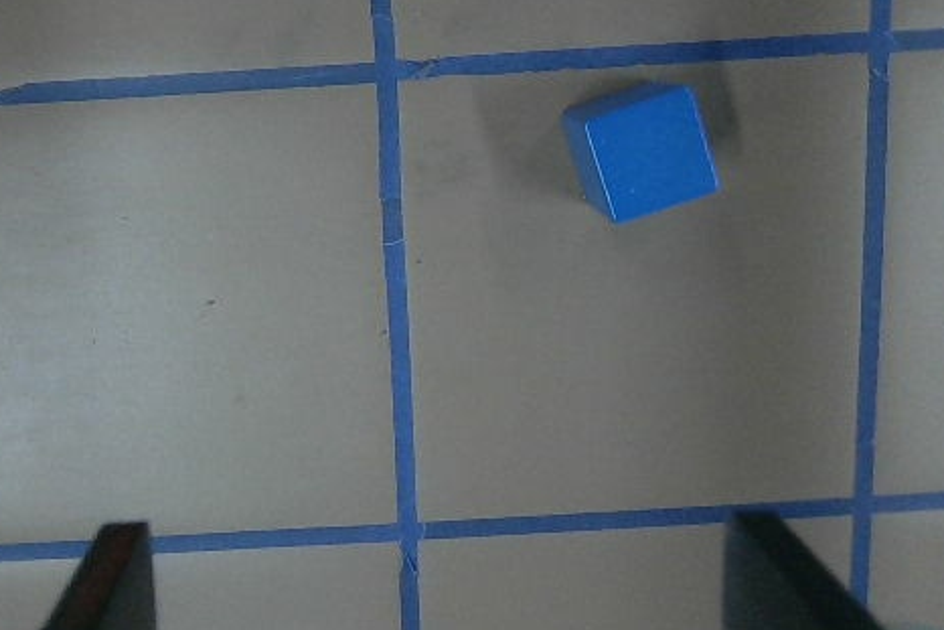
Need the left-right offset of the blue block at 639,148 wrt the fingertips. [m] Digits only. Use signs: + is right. 0.108
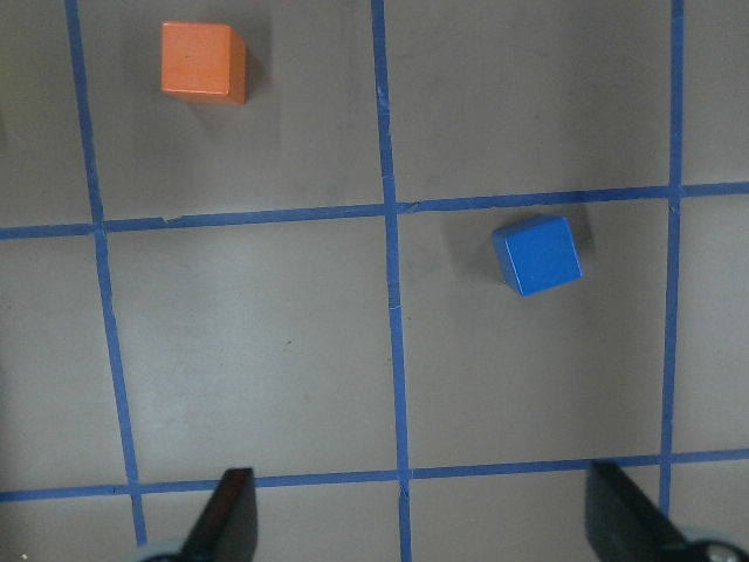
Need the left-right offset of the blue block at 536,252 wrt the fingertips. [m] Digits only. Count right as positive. 0.108
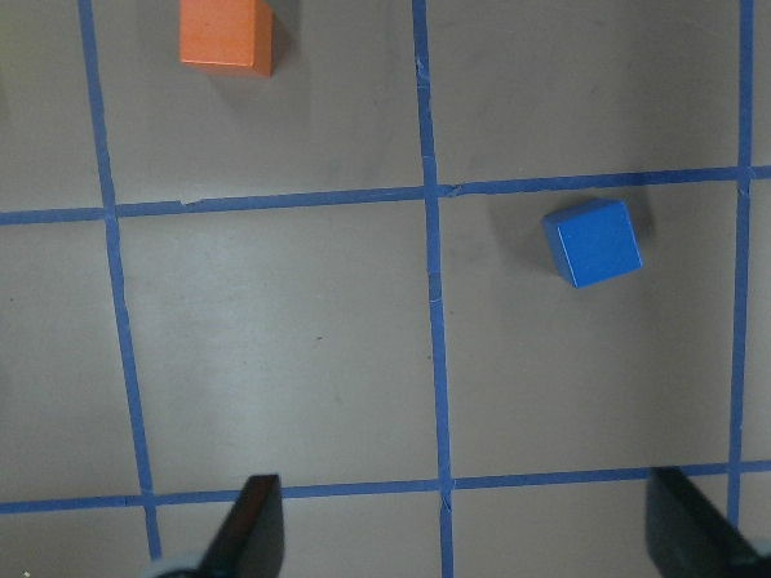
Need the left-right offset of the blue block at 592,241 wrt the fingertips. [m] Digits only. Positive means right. 0.108
